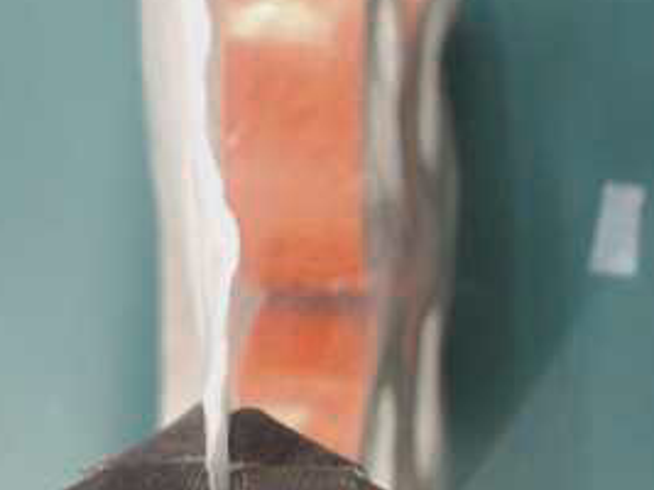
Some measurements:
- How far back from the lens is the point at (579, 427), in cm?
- 29.9 cm.
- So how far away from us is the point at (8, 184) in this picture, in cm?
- 30.7 cm.
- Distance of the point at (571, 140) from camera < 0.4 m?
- Yes.
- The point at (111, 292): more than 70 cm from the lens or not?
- No.
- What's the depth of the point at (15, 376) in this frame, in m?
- 0.310 m.
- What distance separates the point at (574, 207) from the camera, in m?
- 0.293 m.
